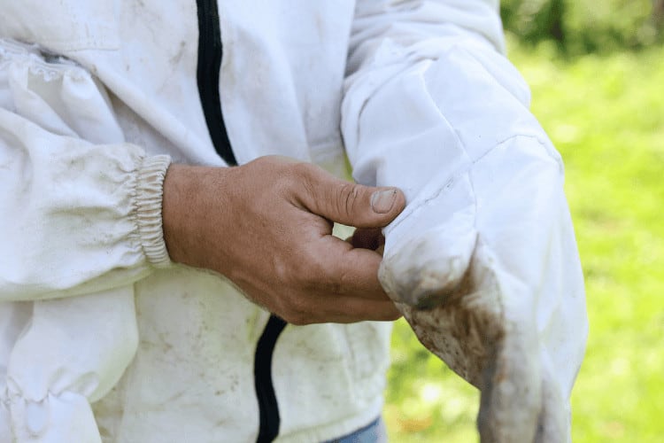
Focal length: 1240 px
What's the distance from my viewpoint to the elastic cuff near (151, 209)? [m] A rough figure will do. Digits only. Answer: 0.82
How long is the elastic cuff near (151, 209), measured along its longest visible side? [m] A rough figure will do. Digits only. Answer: 0.07
